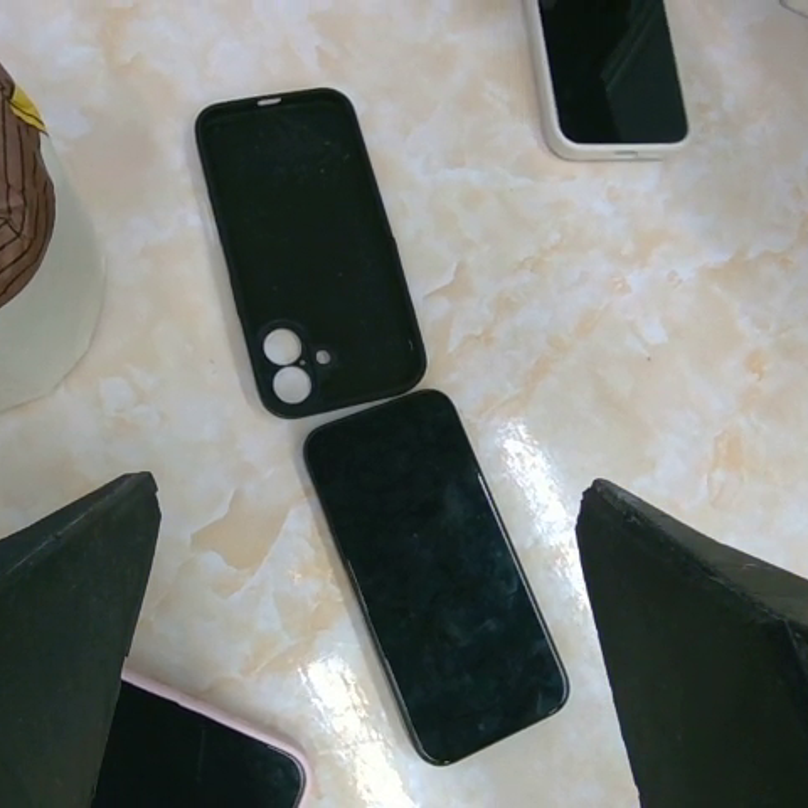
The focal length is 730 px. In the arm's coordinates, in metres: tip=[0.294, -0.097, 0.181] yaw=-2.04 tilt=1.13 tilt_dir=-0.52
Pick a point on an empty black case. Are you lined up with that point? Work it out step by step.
Empty black case: pixel (308, 253)
Where the gripper would land if lowered vertically: (314, 548)
Gap right in the image ~ -0.006 m
Gap up in the image ~ 0.131 m
Image right, in the arm's axes = (cos(yaw), sin(yaw)) = (cos(-2.04), sin(-2.04)) = (-0.452, -0.892)
Image up, in the arm's axes = (-sin(yaw), cos(yaw)) = (0.892, -0.452)
Move = gap right * image right + gap up * image up = -0.006 * (-0.452, -0.892) + 0.131 * (0.892, -0.452) = (0.120, -0.054) m
New position = tip + move = (0.294, -0.097) + (0.120, -0.054) = (0.414, -0.151) m
Distance to move = sqrt(0.120**2 + (-0.054)**2) = 0.132 m
Lined up (within 0.02 m)? 0.132 >= 0.02, so no
